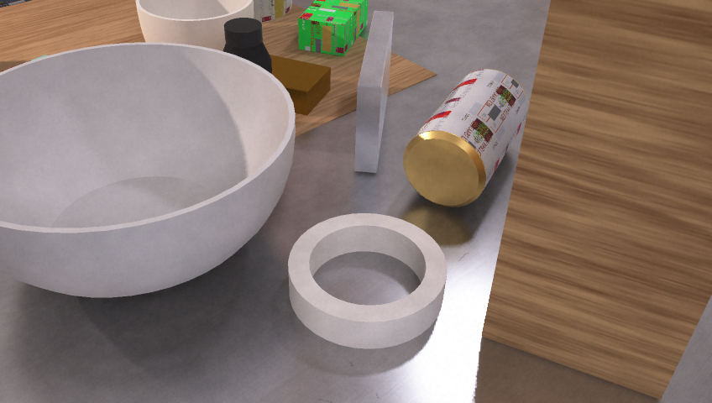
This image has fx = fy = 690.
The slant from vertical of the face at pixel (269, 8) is 5°.
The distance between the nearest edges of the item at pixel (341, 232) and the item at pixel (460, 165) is 2.1 inches.
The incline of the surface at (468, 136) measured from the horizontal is 23°.
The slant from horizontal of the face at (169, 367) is 0°.
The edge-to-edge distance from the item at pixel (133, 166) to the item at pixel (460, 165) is 3.7 inches.
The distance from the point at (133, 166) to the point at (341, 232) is 7.2 inches.
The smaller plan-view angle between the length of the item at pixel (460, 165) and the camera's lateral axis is 63°.
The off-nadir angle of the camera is 52°.
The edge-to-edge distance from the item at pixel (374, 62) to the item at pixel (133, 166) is 2.5 inches.
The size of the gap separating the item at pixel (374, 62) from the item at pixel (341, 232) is 3.2 inches.
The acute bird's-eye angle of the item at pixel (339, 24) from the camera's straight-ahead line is 15°.
